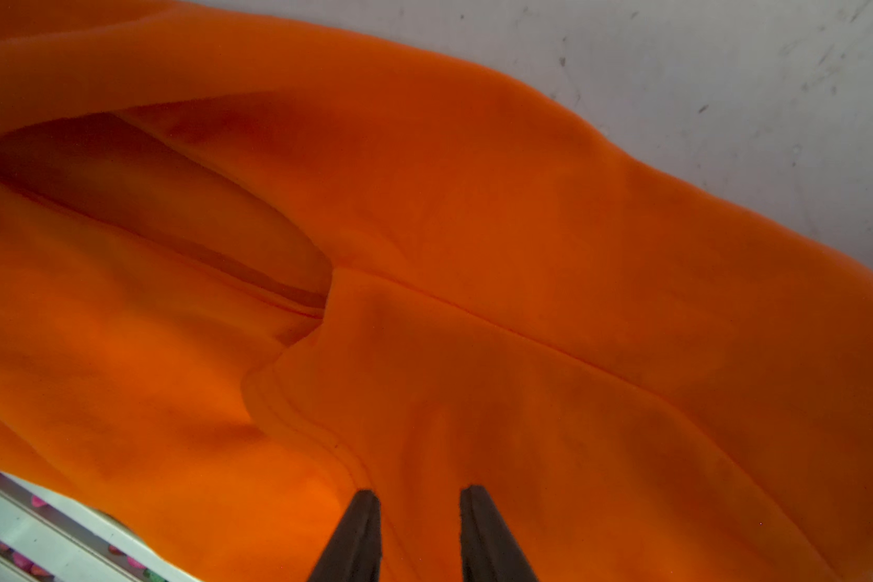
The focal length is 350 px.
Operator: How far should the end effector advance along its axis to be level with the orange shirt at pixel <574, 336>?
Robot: 2.0 inches.
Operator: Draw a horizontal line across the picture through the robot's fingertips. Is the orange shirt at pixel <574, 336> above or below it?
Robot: Above.
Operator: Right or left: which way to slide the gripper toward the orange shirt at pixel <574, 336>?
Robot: Right.
